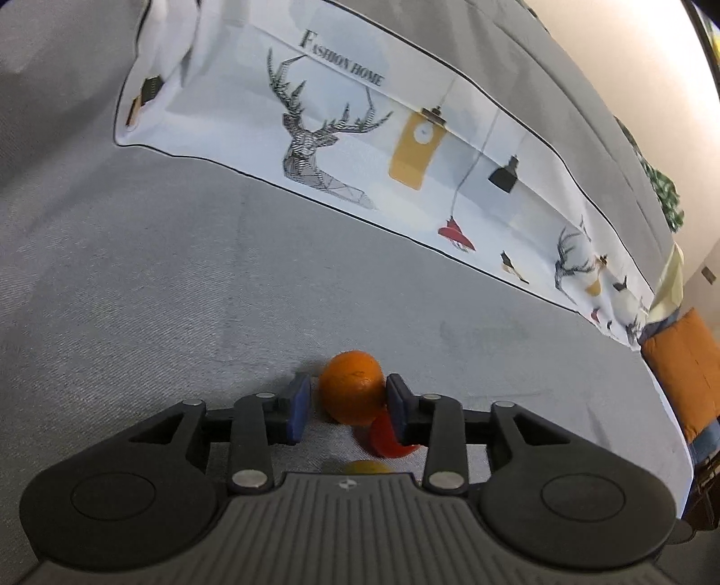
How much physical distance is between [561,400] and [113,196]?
476 mm

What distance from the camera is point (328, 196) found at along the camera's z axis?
36.2 cm

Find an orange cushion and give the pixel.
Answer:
(684, 374)

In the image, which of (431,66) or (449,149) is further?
(449,149)

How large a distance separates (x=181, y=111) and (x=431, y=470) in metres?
0.41

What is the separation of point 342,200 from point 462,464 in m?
0.34

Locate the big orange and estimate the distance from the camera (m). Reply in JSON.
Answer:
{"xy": [353, 387], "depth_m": 0.143}

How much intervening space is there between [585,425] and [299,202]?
0.42m

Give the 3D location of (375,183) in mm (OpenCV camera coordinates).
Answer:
(34, -160, 439)

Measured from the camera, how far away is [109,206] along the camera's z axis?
6.91 inches

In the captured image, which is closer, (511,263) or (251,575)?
(251,575)

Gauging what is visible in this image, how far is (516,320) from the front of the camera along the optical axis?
0.40 metres

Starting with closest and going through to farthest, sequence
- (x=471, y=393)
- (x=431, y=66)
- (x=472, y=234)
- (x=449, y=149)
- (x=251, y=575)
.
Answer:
1. (x=251, y=575)
2. (x=471, y=393)
3. (x=431, y=66)
4. (x=449, y=149)
5. (x=472, y=234)

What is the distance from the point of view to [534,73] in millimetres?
406

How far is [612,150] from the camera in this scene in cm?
52.3

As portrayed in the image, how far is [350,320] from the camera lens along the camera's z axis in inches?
9.22

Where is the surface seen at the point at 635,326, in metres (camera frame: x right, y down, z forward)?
(1.026, 0.092, 0.880)

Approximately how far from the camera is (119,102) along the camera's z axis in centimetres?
20.1

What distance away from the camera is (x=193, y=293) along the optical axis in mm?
174
